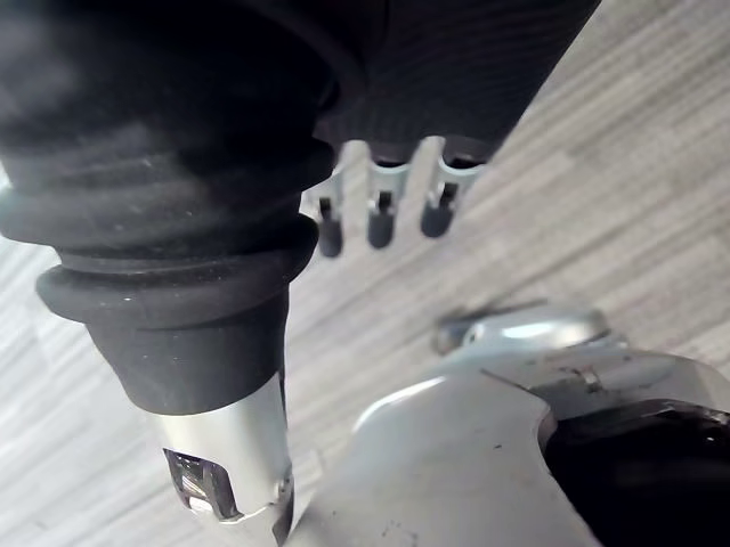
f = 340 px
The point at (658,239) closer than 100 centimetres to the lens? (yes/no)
yes
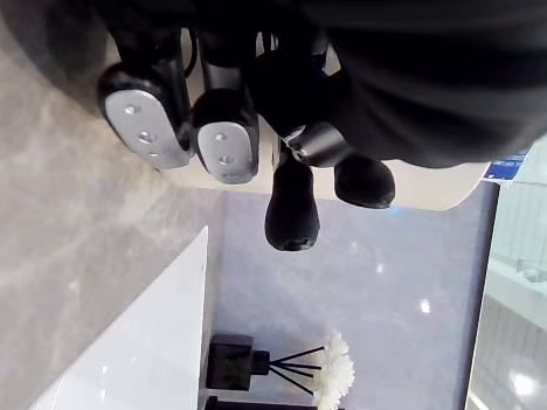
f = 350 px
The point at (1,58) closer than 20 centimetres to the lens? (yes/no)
yes
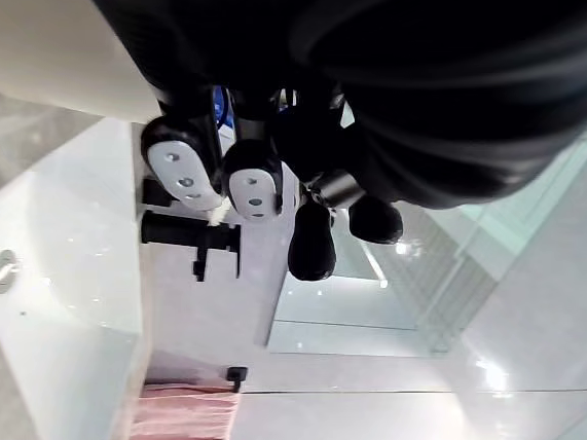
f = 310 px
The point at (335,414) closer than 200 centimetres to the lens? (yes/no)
yes
